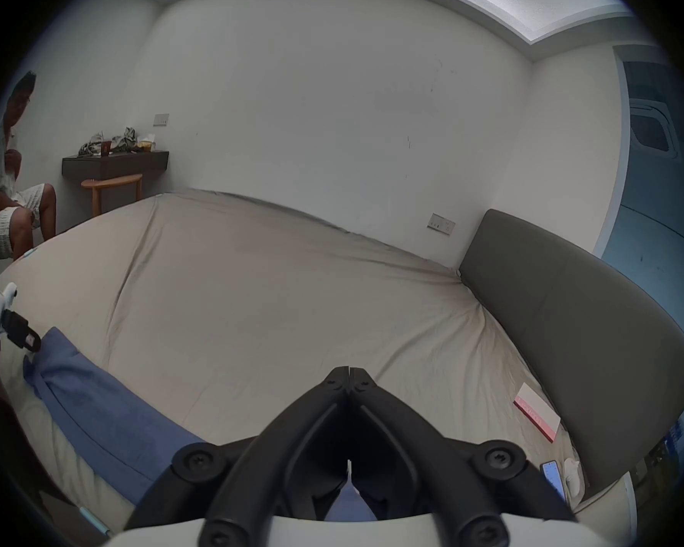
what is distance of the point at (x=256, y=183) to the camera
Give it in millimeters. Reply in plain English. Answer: The estimated depth of the point at (x=256, y=183) from the camera is 1247 mm.
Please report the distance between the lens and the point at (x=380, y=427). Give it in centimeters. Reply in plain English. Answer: The point at (x=380, y=427) sits 6.4 cm from the camera.
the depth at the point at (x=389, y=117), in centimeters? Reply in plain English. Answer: The distance between the lens and the point at (x=389, y=117) is 104.0 cm.
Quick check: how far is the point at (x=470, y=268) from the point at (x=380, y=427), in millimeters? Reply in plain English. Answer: The point at (x=470, y=268) and the point at (x=380, y=427) sit about 1412 mm from each other.
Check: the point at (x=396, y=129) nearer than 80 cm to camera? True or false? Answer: false
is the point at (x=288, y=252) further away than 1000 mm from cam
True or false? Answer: false
